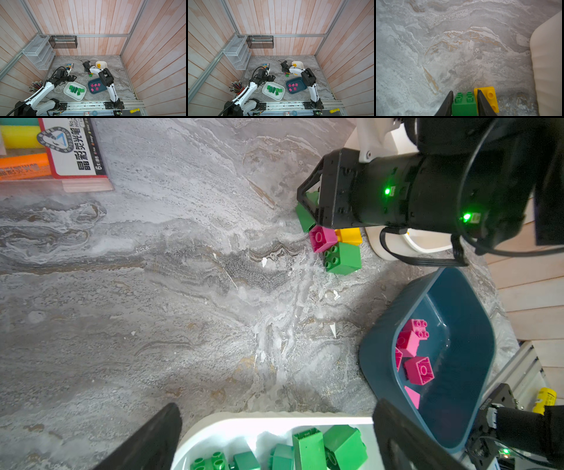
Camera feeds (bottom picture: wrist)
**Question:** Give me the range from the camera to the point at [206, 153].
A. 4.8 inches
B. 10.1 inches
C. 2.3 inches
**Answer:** B. 10.1 inches

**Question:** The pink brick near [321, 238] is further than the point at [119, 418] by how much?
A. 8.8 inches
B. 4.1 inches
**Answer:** B. 4.1 inches

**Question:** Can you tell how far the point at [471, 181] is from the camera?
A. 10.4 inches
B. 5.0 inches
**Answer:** B. 5.0 inches

